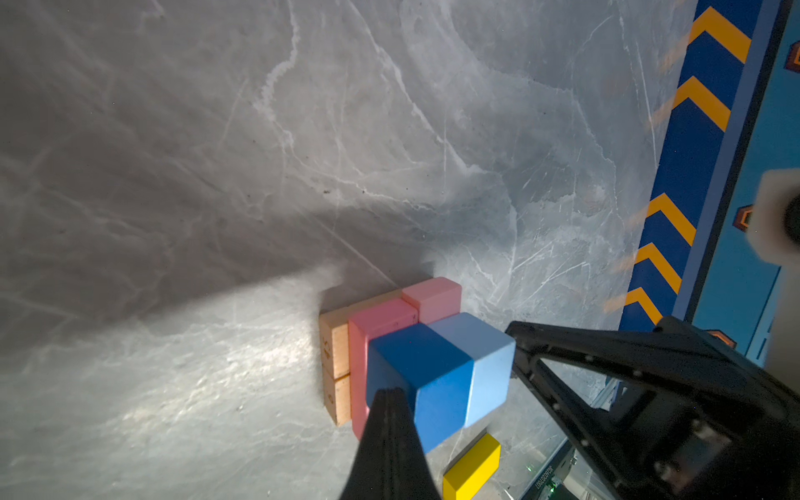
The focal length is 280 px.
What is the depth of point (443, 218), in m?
0.167
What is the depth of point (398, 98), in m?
0.131
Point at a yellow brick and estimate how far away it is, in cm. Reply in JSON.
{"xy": [473, 469], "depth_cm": 23.9}
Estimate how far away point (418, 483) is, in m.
0.059
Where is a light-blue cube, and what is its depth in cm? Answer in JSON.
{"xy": [479, 339], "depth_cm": 12.2}
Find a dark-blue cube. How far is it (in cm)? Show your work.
Pixel: (418, 363)
Opposite edges: (371, 340), (465, 419)
Apparent size = √((465 − 371)² + (419 − 340)²) = 123 px
True size ≈ 4.7 cm
Distance from the camera = focal length × true size / apparent size = 280 × 4.7 / 123 = 10.7 cm
